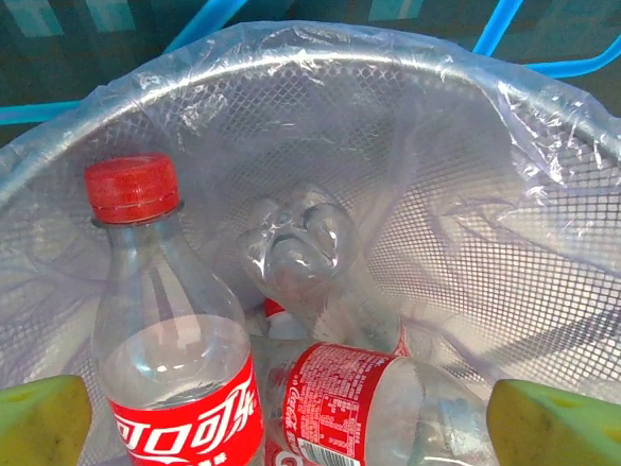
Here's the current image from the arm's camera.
[request] Between the red-capped cola bottle seen at (170, 356) and the red-labelled bottle seen at (366, 419), which sits closer to the robot's fingertips?
[reply] the red-capped cola bottle
[request] Is the bin seen at (366, 74) positioned on the right or on the left of the red-capped cola bottle seen at (170, 356), as seen in the image?
[reply] right
[request] Assess: does a 0.06 metres forward motion of the gripper take the fingertips past the bin seen at (366, 74)? True or false?
[reply] false
